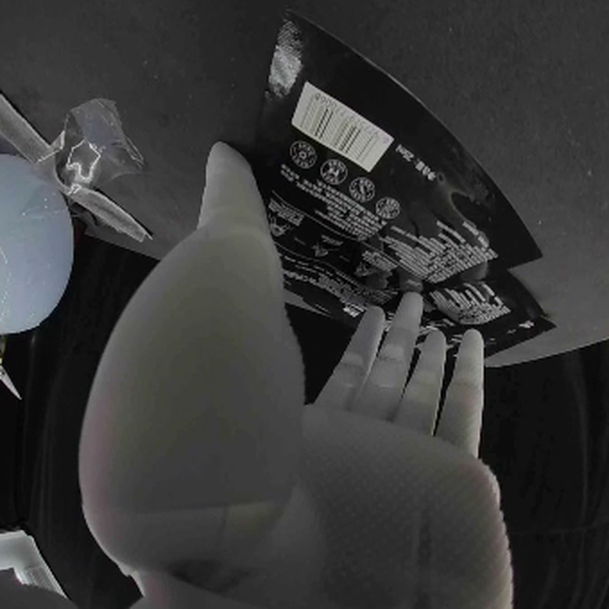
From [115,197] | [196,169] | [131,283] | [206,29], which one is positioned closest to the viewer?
[206,29]

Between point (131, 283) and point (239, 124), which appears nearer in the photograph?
point (239, 124)

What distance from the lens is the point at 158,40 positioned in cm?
5.9

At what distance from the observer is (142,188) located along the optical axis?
17.2 cm

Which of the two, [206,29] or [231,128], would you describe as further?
[231,128]

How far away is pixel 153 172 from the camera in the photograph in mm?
145

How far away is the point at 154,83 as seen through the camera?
0.08 meters

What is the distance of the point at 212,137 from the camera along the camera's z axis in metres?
0.10

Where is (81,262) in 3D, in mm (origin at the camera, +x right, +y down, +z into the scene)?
(-1113, -159, 892)

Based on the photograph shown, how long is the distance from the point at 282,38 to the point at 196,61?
3.6 cm

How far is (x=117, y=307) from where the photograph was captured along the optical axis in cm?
82.2

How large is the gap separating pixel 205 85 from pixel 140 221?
0.23 m

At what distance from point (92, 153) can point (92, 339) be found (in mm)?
1043

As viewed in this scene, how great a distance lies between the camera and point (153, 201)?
0.19 metres

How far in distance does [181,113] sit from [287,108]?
0.181ft

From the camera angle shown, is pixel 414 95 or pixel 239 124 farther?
pixel 239 124

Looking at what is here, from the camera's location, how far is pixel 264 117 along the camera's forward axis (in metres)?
0.09

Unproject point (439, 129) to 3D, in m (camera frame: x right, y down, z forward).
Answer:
(0.047, -0.047, 0.067)

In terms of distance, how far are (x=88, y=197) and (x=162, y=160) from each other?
0.514ft

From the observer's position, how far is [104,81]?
0.07 meters

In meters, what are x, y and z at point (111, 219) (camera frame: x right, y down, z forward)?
(-0.234, -0.082, 0.231)

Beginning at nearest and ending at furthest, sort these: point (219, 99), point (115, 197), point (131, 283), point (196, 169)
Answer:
point (219, 99)
point (196, 169)
point (115, 197)
point (131, 283)

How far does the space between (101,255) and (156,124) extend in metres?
1.18
